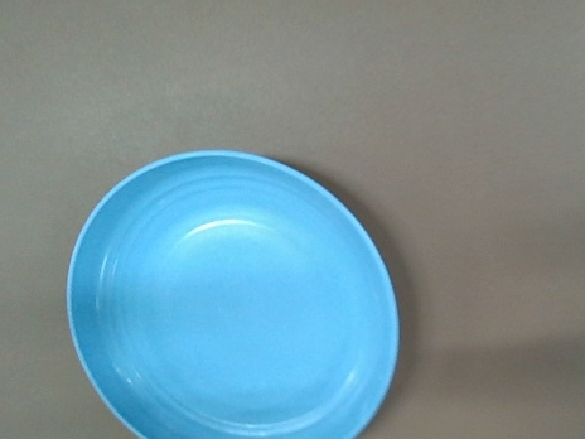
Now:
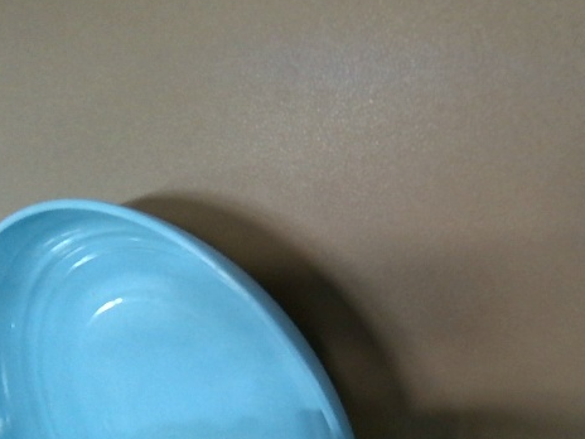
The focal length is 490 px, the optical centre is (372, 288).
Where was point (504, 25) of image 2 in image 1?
[487, 102]
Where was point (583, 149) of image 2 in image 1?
[514, 164]
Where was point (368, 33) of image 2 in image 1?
[420, 91]
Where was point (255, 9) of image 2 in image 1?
[356, 64]
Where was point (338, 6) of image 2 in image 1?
[405, 74]
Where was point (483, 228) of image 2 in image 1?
[465, 196]
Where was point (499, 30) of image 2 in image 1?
[484, 104]
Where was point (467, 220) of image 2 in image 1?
[457, 191]
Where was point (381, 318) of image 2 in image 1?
[403, 241]
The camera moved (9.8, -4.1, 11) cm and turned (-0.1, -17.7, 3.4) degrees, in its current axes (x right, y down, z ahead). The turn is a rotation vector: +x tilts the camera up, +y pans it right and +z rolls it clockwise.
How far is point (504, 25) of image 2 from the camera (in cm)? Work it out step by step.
In image 1: (487, 102)
Lens distortion: small
Without the rotation = (487, 102) rotated by (0.1, 17.7, -3.4) degrees = (652, 64)
Shift in x = 652 - 504 = 148 px
Pixels from centre = 652 - 372 = 280 px
Depth = (focal length · move right - pixels from centre · move ahead) / shift = (490 · 9.8 - 280 · 11) / 148 = (4802 - 3080) / 148 = 1722 / 148 = 11.6 cm
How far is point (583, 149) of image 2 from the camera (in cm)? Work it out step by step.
In image 1: (514, 164)
Lens distortion: small
Without the rotation = (514, 164) rotated by (0.1, 17.7, -3.4) degrees = (691, 130)
Shift in x = 691 - 583 = 108 px
Pixels from centre = 691 - 372 = 319 px
Depth = (focal length · move right - pixels from centre · move ahead) / shift = (490 · 9.8 - 319 · 11) / 108 = (4802 - 3509) / 108 = 1293 / 108 = 12.0 cm
